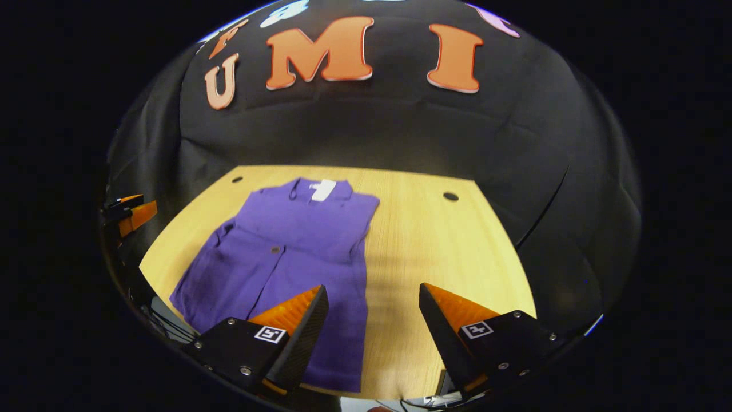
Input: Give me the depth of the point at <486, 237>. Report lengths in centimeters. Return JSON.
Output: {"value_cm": 39}
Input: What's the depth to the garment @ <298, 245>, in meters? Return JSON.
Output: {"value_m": 0.34}
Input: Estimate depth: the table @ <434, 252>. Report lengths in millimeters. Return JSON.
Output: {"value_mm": 354}
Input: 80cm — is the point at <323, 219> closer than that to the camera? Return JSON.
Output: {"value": true}
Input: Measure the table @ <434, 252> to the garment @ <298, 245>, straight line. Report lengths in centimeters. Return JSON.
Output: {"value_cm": 28}
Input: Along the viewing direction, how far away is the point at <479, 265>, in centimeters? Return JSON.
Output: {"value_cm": 32}
